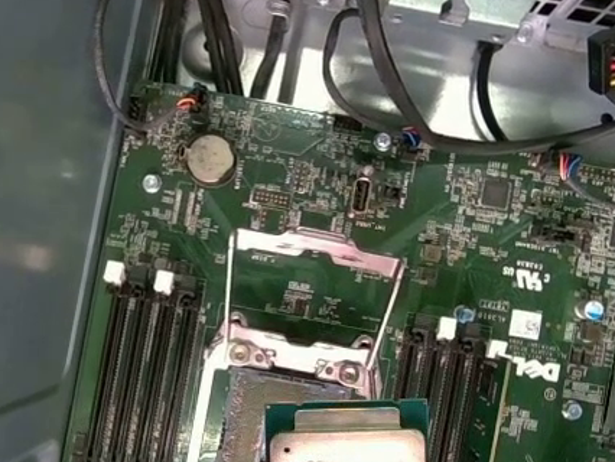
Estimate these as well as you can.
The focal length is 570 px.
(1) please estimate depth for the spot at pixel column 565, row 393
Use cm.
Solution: Roughly 23.9 centimeters
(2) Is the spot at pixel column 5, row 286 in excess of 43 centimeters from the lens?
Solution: No
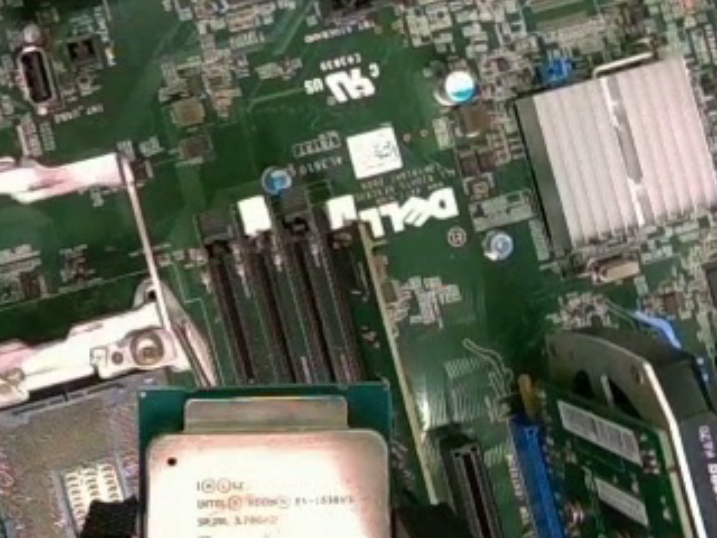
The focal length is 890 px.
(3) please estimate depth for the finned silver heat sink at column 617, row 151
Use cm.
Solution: Roughly 24.6 centimeters
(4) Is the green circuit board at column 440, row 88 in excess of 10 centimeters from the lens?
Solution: Yes
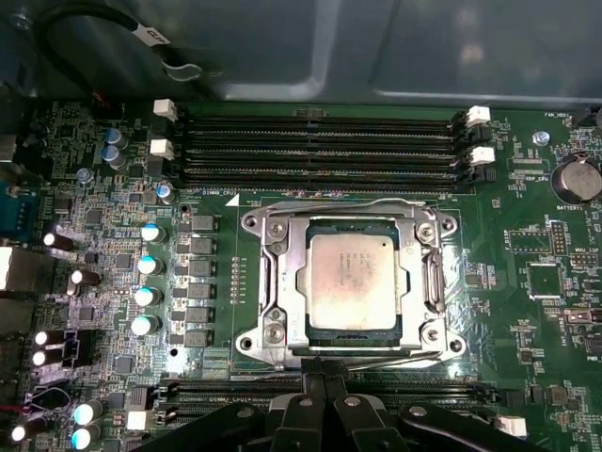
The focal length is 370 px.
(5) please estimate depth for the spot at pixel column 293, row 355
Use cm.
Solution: Roughly 16.0 centimeters
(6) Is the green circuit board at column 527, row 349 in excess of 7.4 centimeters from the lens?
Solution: Yes
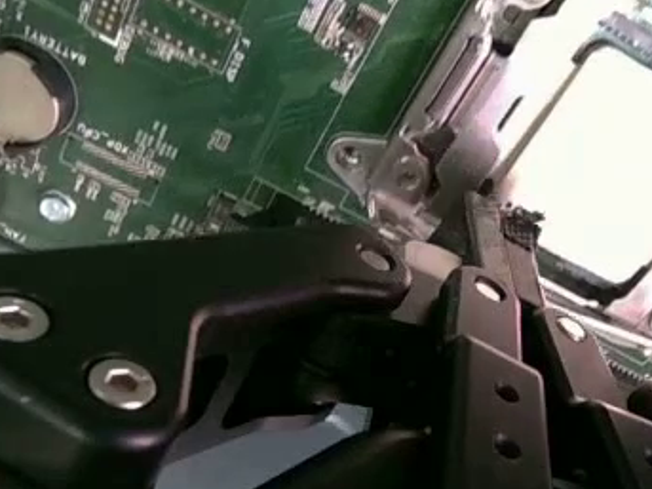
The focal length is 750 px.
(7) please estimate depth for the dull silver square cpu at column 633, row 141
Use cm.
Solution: Roughly 14.4 centimeters
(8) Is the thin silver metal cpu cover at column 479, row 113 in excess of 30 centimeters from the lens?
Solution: No
